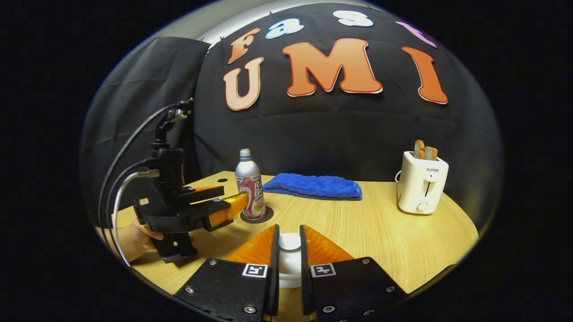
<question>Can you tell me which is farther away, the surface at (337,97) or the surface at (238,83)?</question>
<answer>the surface at (238,83)</answer>
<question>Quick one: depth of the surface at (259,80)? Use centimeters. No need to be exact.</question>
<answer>approximately 57 cm</answer>
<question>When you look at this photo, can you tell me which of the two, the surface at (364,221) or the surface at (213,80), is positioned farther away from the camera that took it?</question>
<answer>the surface at (213,80)</answer>
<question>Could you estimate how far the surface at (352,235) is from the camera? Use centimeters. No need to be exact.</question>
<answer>approximately 25 cm</answer>
